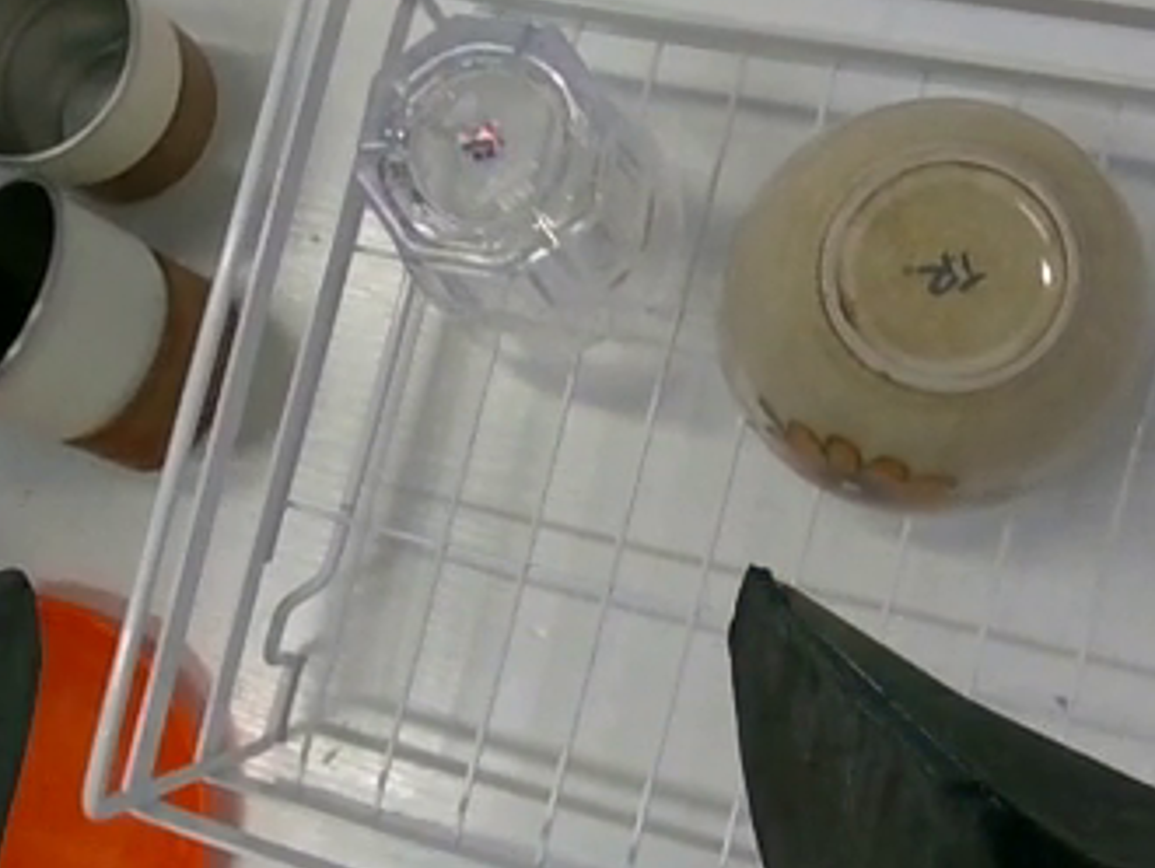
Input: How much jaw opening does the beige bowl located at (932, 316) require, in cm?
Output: Looks like 10.3 centimeters.
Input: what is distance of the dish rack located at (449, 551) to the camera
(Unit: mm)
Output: Its depth is about 469 millimeters.
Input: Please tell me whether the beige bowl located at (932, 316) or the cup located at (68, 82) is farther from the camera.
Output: The cup is farther.
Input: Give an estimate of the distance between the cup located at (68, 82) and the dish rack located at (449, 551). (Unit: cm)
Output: Best guess: 20.6 centimeters.
